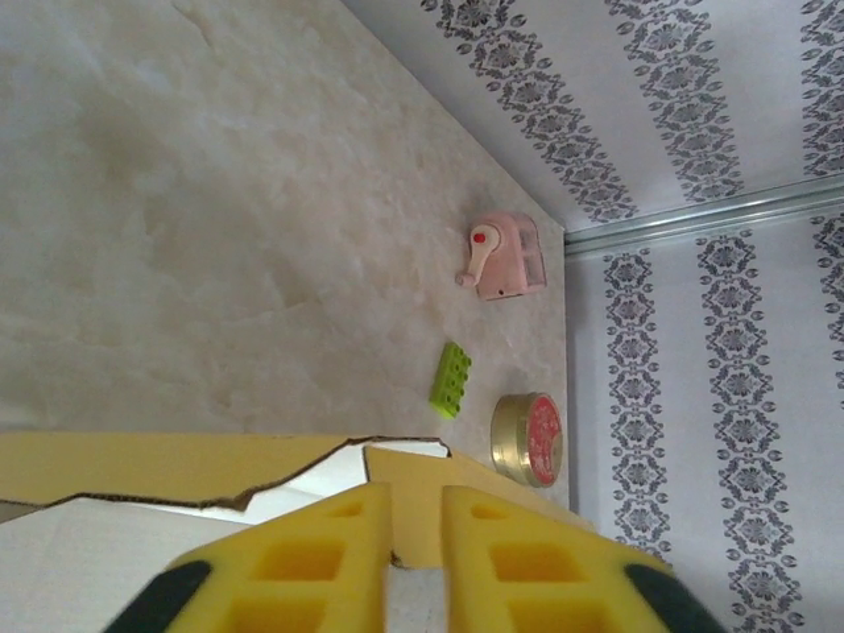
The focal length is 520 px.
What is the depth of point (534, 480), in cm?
51.8
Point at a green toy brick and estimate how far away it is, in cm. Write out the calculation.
Pixel: (452, 372)
Edges: (442, 414), (458, 347)
Size in pixels = √((458 - 442)² + (414 - 347)²) = 69 px
Actual size ≈ 6.3 cm
Distance from the camera = focal length · actual size / size in pixels = 520 · 6.3 / 69 = 47.5 cm
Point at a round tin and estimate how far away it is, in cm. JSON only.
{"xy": [525, 434], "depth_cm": 51.0}
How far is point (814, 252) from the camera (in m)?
0.66
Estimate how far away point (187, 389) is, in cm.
27.3
